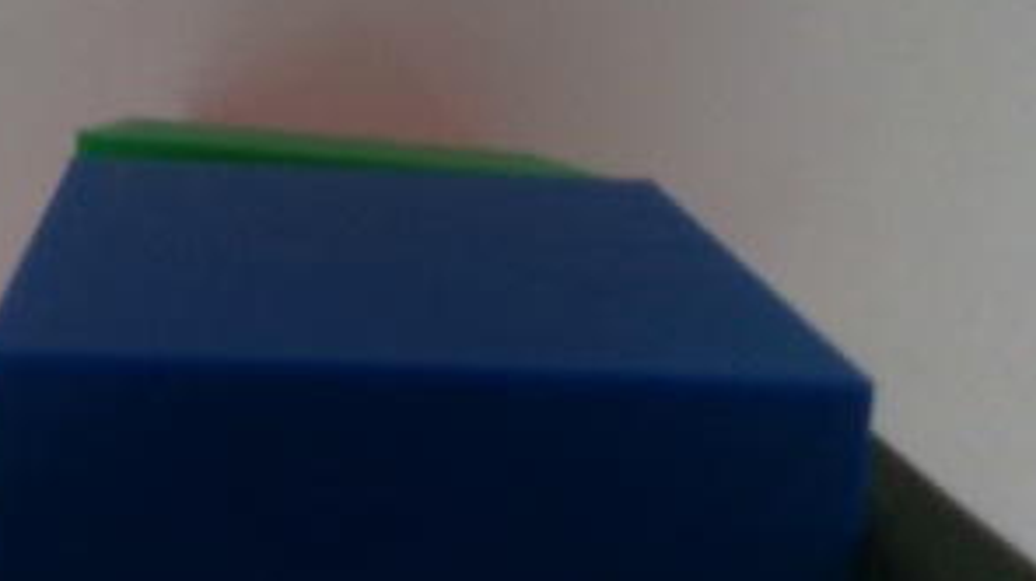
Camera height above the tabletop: 240 mm
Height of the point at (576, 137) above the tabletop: 0 mm
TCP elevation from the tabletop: 122 mm
